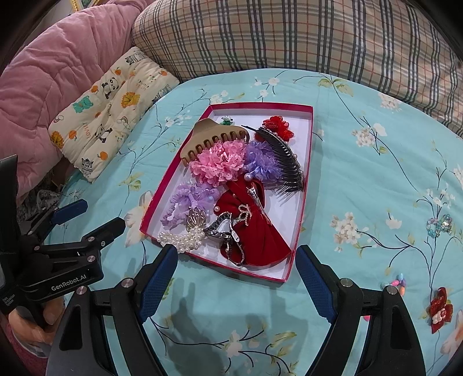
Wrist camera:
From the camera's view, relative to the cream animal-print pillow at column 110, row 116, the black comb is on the right.
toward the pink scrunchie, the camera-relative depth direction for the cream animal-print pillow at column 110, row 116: closer
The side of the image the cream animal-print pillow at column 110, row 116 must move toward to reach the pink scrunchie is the right.
